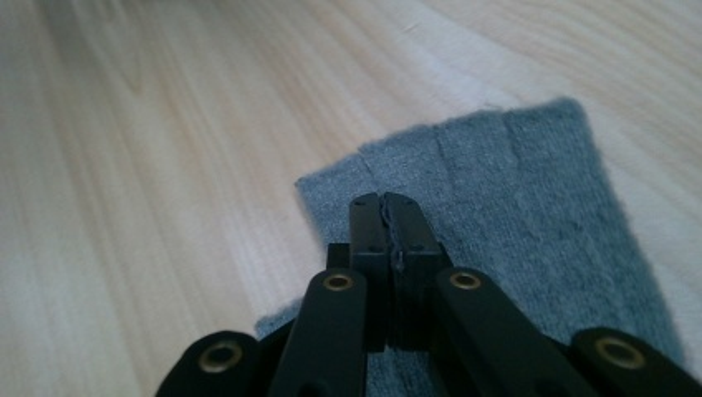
1. Now find how far the worktop near (x=166, y=149) is from the grey glove near (x=512, y=215). A rough figure will do. Spell it out.
Five inches.
2. Which object lies further away from the lens, the worktop near (x=166, y=149) or the grey glove near (x=512, y=215)?
The worktop.
3. What's the range from the camera to the surface at (x=456, y=108)? A rough figure will do. Spell it out.
Five inches.
4. How far do you reckon the surface at (x=610, y=300) is from the surface at (x=456, y=108)? A rough figure will do. Spell it out.
Three inches.
5. Distance of the surface at (x=375, y=187) from the lens? A rough figure will do. Spell it out.
Four inches.
6. I want to know how far the surface at (x=697, y=230) is from the camera. A rough figure will do. Spell it out.
Four inches.
7. What depth does the camera see the surface at (x=610, y=300) at? A rough figure will do. Spell it out.
Three inches.
